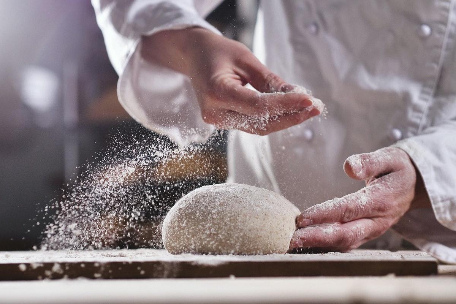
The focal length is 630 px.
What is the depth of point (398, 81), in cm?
85.9
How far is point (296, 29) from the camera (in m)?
0.91
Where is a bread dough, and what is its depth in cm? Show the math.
Position in the image: (230, 222)
Edges: (162, 224), (295, 217)
Apparent size = sqrt((295 - 162)**2 + (224 - 217)**2) = 133 px
Physical size ~ 14.5 cm
Depth = focal length * physical size / apparent size = 630 * 14.5 / 133 = 68.7 cm
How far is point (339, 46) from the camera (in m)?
0.89
